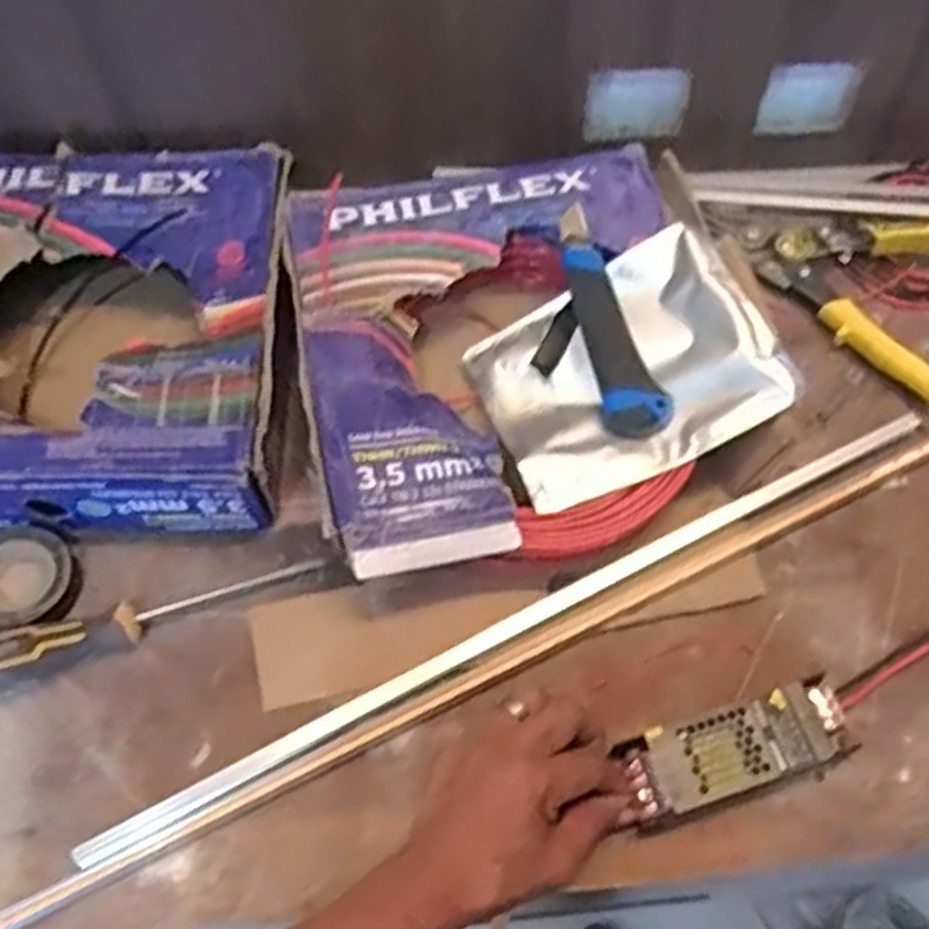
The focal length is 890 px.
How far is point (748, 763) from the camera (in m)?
0.515
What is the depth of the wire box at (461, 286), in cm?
59.8
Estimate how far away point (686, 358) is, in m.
0.581
